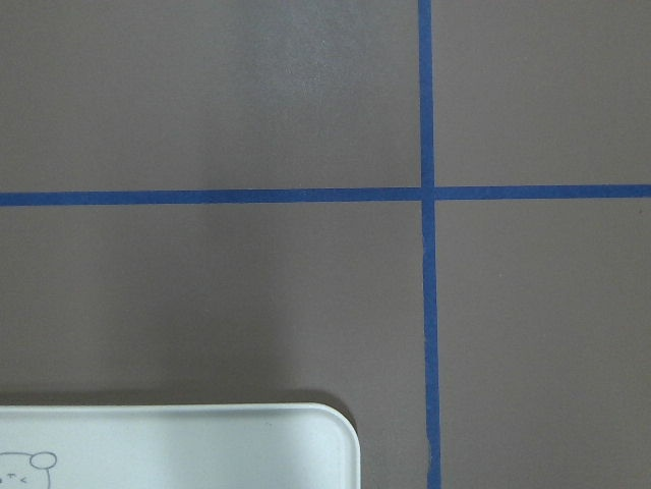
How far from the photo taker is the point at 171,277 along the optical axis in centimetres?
34.7

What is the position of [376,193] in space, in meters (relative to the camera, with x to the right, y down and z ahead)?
(0.038, -0.037, 0.352)

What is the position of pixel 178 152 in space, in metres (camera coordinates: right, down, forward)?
(-0.110, -0.067, 0.350)

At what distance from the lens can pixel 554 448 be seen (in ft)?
1.148

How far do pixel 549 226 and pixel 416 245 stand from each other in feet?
0.335

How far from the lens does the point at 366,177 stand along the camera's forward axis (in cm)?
35.2

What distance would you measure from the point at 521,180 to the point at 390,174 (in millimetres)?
100

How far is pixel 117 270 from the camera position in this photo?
1.136 ft

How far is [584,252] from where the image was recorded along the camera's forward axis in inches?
13.94

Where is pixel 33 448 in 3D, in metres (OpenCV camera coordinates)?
(-0.212, 0.149, 0.338)

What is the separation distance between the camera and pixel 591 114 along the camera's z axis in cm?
35.7

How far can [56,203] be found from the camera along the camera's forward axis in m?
0.346

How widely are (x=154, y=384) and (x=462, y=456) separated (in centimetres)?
23.4

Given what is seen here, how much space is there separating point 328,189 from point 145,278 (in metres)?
0.150

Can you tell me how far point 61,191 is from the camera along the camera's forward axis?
13.66 inches

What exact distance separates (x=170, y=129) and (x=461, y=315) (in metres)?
0.257

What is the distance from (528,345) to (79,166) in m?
0.360

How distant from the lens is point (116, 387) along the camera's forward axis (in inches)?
13.53
